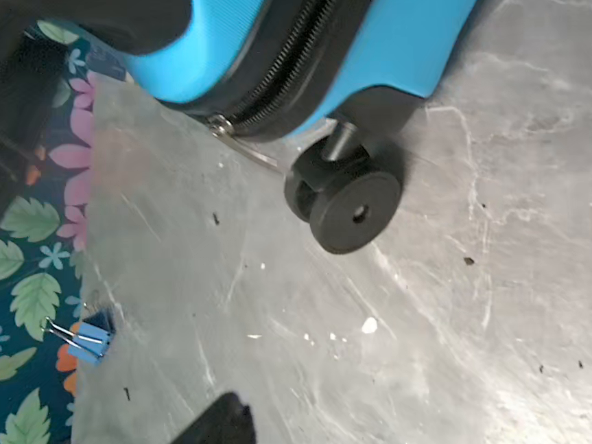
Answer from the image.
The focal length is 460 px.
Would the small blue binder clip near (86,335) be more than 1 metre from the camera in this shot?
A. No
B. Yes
A
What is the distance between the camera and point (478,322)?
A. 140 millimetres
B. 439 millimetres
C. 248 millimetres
C
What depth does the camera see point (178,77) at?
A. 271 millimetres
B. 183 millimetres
B
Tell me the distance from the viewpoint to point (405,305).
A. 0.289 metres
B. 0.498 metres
A
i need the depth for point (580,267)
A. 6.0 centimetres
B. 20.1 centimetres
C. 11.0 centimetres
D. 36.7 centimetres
B
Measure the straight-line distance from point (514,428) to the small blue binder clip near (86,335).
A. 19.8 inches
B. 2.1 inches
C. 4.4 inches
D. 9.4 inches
A
